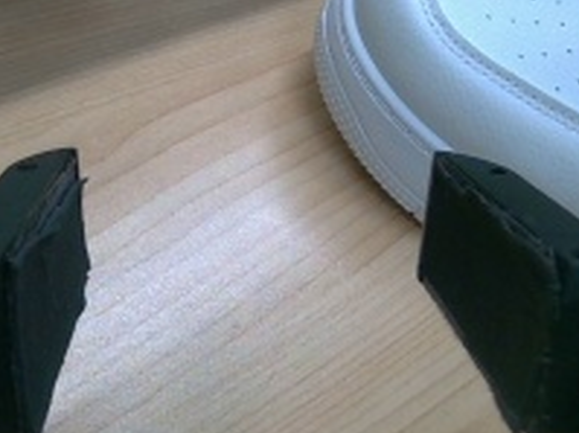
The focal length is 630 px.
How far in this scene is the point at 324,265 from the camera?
193mm

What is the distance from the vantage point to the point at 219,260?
7.17 inches

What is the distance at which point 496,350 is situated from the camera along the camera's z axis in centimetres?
9.2

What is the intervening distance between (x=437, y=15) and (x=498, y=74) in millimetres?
24

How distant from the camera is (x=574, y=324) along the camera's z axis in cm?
8.0

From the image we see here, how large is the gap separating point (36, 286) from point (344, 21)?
144 mm

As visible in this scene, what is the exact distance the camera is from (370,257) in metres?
0.20

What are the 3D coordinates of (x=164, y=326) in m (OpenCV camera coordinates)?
(-0.034, 0.029, 0.166)

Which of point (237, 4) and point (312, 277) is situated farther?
point (237, 4)

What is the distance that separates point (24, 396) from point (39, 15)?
6.52 inches

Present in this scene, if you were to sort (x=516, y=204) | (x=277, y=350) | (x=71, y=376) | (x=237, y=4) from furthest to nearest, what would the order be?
(x=237, y=4), (x=277, y=350), (x=71, y=376), (x=516, y=204)

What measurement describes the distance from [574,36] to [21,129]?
0.16 metres

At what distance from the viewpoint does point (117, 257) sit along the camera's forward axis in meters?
0.17

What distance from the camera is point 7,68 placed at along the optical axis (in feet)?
0.62

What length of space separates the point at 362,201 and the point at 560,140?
6.0 centimetres

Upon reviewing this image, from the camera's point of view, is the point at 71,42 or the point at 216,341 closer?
the point at 216,341

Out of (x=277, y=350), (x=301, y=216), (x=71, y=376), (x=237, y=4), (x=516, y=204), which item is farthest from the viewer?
(x=237, y=4)

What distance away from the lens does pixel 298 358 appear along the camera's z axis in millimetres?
175

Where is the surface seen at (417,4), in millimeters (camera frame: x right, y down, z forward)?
(36, -60, 183)

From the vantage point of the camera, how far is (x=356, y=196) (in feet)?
0.69

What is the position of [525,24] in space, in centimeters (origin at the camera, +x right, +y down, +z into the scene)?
(6.6, -5.5, 18.7)

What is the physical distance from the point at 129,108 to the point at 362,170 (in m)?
0.08

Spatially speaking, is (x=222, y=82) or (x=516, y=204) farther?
(x=222, y=82)
